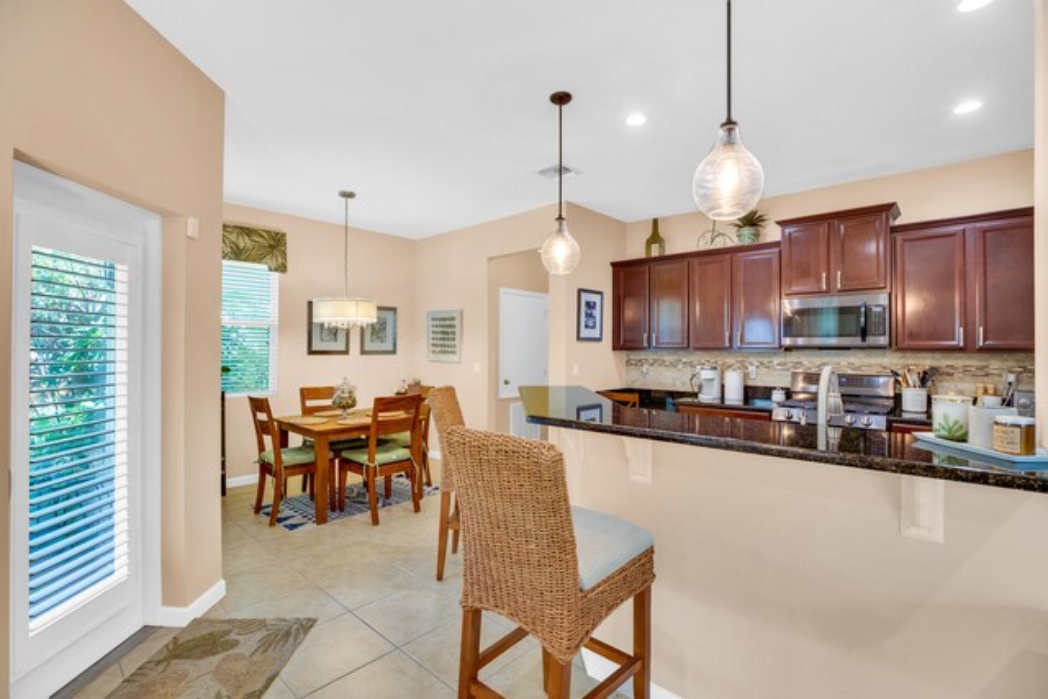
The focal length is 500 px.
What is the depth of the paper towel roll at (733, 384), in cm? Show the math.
Edges: (734, 367), (733, 405)
Real span ≈ 34.1 cm
Apparent span = √((734 − 733)² + (405 − 367)²) = 38 px
Depth = focal length × real span ÷ apparent span = 500 × 34.1 ÷ 38 = 448.7 cm
